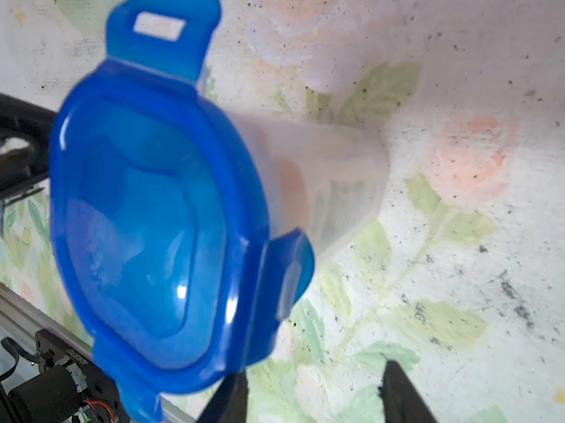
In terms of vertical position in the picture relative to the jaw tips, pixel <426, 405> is further down.
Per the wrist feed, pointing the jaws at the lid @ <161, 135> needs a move up.
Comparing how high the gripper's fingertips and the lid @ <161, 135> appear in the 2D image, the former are lower.
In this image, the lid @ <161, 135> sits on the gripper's left.
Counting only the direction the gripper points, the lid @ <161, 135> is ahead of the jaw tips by 2.3 cm.
